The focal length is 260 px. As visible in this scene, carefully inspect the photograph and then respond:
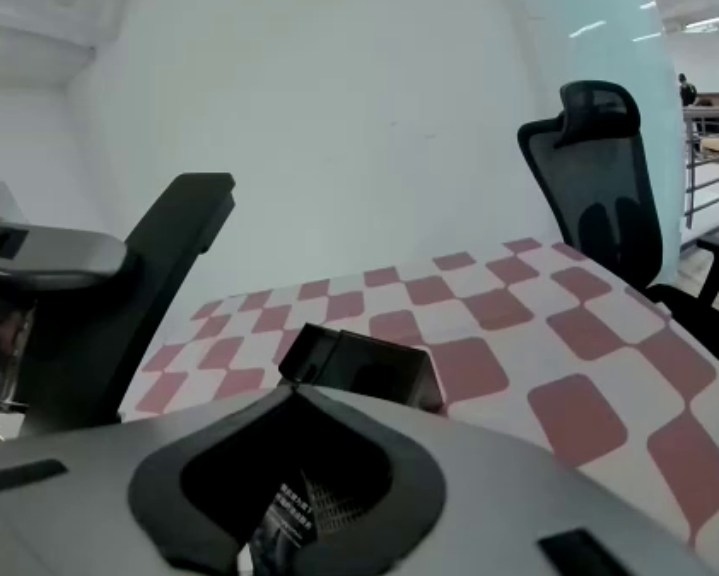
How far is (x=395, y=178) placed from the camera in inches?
37.94

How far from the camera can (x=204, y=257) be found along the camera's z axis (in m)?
1.07

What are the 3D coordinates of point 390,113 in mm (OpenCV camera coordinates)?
(141, -639, 852)

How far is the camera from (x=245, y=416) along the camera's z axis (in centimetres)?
7.8

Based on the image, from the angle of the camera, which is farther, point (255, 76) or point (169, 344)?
point (255, 76)

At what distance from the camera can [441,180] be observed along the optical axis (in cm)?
97.5

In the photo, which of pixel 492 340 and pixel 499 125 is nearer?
pixel 492 340

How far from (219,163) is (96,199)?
843mm

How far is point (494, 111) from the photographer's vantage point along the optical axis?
0.86 meters

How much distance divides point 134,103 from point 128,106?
0.120 ft

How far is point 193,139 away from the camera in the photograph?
825 millimetres

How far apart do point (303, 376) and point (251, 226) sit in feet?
3.23

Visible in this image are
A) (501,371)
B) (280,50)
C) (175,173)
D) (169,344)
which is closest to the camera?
(501,371)

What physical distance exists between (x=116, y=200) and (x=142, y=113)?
0.49 metres

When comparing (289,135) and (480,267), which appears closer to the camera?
(480,267)

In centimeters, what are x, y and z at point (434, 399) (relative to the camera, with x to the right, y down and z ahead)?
(6.3, 9.0, 21.1)

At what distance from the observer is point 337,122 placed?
0.85m

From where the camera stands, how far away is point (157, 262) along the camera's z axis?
0.10m

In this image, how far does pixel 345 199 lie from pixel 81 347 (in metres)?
1.00

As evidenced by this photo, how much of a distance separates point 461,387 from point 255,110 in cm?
107.4

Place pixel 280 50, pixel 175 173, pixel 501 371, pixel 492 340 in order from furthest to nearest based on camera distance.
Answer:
1. pixel 175 173
2. pixel 280 50
3. pixel 492 340
4. pixel 501 371

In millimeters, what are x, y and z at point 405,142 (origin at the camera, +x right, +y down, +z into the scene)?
(194, -540, 905)

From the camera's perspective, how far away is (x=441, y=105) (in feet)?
2.77
